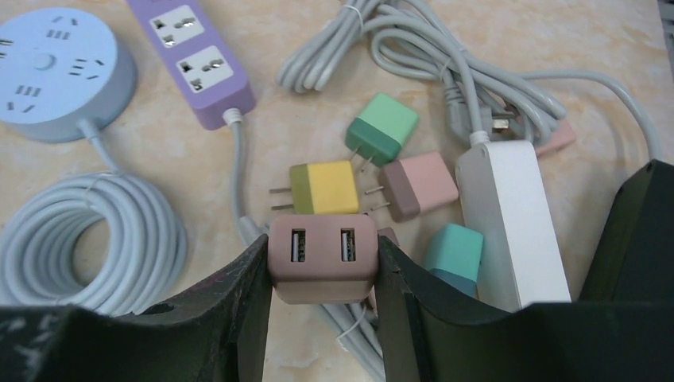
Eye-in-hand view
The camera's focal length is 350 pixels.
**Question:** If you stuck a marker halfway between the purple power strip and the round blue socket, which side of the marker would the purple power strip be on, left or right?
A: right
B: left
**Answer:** A

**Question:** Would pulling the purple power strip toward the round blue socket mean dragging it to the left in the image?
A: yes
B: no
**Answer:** A

